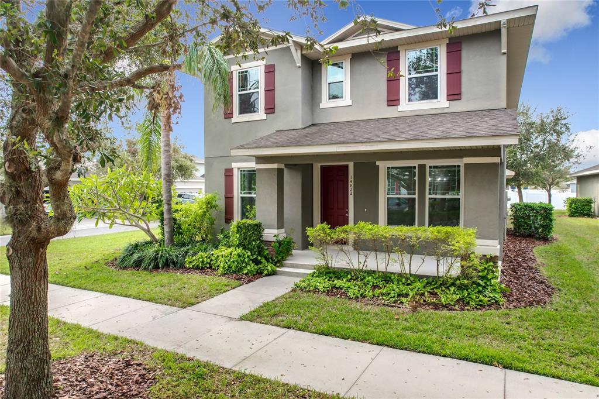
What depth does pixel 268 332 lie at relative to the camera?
5133mm

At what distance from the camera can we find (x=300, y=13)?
4656 mm

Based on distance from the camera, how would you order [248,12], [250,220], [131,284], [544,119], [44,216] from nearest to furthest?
[44,216]
[248,12]
[131,284]
[250,220]
[544,119]

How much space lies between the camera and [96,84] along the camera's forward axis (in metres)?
3.50

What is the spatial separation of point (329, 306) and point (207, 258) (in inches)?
159

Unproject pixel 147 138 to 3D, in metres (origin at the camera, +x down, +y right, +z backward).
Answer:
(-1.88, -4.73, -11.36)

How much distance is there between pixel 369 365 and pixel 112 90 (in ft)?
14.1

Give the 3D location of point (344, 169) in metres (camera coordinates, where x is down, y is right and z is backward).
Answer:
(-0.86, 1.28, -10.45)

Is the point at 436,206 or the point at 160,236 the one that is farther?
the point at 160,236

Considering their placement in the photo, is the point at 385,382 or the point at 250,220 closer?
the point at 385,382

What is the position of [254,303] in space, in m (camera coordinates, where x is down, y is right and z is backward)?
(1.82, -0.78, -6.36)

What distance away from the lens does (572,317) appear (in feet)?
17.7

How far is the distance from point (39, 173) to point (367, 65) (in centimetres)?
870

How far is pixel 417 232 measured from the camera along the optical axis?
7.02m

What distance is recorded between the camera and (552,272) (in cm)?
823

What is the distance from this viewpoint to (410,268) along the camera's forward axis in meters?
7.20

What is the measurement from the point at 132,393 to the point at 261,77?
9269 millimetres

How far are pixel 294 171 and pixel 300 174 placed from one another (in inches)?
7.7

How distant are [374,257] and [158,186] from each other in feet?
21.7

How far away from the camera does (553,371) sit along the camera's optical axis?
3.88m

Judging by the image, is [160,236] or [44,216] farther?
[160,236]

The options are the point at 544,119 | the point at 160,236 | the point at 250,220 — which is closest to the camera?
the point at 250,220

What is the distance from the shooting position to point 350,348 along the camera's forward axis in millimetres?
4555
